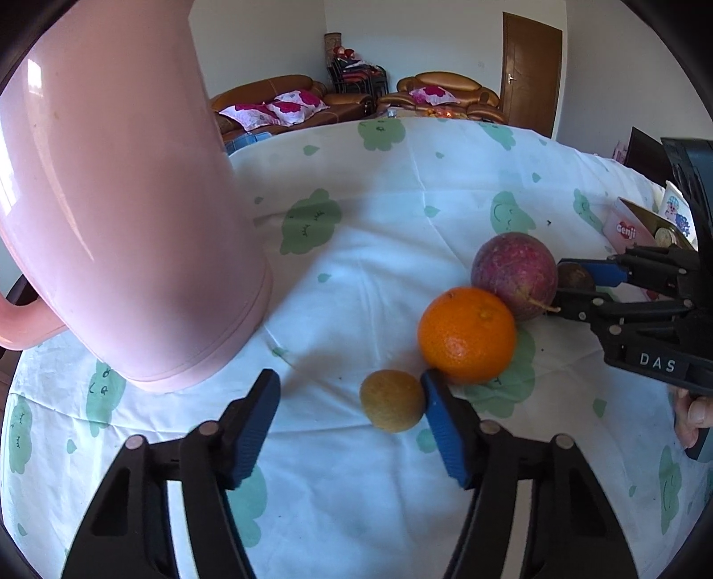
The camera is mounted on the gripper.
The camera depth at the purple fruit @ column 513, row 266 is 11.6 cm.
The orange @ column 466, row 328 lies at a distance from the purple fruit @ column 513, row 266 of about 4.6 cm.
The span of the round yellow-brown fruit @ column 392, row 397 from edge to edge is 2.5 cm.
